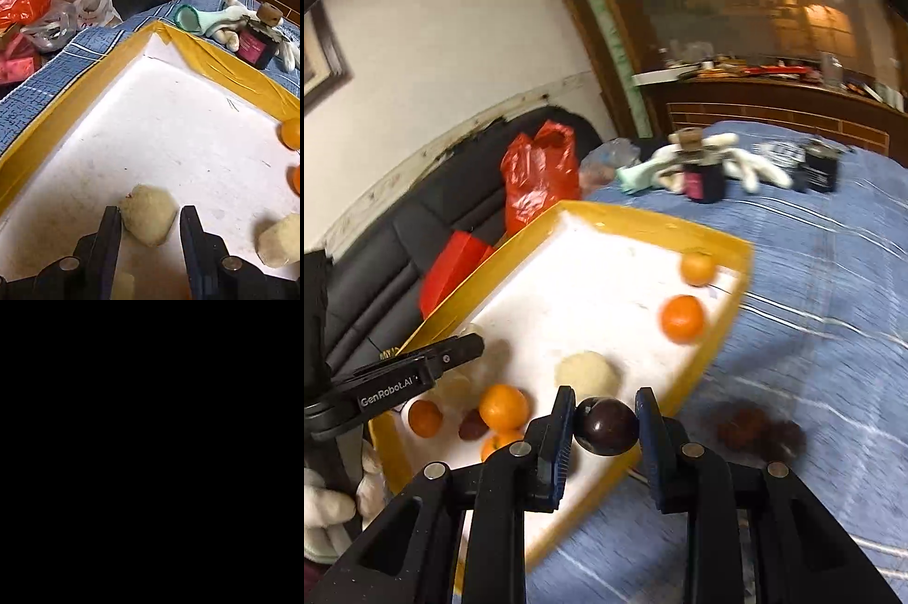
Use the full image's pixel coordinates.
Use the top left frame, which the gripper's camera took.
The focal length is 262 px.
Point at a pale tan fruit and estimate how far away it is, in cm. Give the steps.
Location: (149, 214)
Endpoints: (130, 234), (169, 192)
Apparent span = √((169 − 130)² + (234 − 192)²) = 57 px
Actual span ≈ 3.1 cm
Distance from the camera = focal length × actual span / apparent span = 262 × 3.1 / 57 = 14.2 cm
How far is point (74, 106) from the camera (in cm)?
16.3
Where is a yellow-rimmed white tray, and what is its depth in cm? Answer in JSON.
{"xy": [242, 81], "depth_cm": 25.2}
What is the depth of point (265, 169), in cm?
21.9
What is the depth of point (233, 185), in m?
0.20
